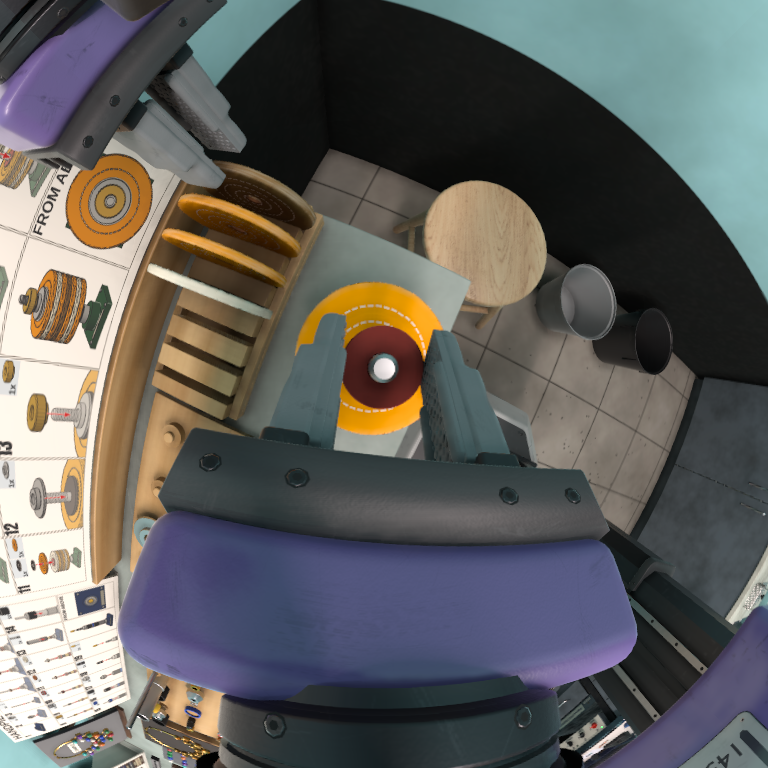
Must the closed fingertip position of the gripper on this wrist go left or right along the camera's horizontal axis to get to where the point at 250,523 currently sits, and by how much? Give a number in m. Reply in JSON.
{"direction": "left", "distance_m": 0.024}

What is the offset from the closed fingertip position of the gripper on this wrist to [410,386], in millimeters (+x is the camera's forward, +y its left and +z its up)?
(0, -12, -17)

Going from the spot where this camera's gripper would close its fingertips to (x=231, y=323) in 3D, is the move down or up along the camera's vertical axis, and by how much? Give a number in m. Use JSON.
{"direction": "up", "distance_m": 0.030}

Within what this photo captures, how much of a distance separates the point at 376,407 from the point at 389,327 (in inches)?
1.44

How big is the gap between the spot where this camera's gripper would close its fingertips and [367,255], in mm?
155

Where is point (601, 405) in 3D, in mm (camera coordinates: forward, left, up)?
(1216, -920, -91)

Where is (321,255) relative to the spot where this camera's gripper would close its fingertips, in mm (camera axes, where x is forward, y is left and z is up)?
(118, 54, 94)

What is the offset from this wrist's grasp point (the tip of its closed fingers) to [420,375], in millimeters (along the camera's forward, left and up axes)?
(-1, -16, -12)

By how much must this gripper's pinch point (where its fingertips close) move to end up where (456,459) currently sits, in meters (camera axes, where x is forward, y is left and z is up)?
(-0.064, -0.019, -0.037)

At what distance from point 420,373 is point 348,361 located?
0.108 feet

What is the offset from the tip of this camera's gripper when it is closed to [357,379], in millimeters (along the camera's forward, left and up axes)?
(-2, 12, -14)

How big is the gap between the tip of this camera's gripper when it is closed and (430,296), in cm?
15.0

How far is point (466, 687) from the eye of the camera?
0.101ft

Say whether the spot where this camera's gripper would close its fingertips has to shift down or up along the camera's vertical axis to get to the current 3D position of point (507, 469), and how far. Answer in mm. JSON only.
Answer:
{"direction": "down", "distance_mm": 36}

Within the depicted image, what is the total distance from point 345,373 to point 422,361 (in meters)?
0.035

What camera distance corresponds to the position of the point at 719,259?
53.4 centimetres

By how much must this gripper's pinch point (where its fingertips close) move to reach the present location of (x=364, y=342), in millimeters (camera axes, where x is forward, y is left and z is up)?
(-4, 9, 2)

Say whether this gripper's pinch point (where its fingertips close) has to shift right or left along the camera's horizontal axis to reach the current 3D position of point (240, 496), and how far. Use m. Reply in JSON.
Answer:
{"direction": "left", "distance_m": 0.026}

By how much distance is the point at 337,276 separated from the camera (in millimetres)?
275

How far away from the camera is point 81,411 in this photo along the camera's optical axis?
0.620 ft
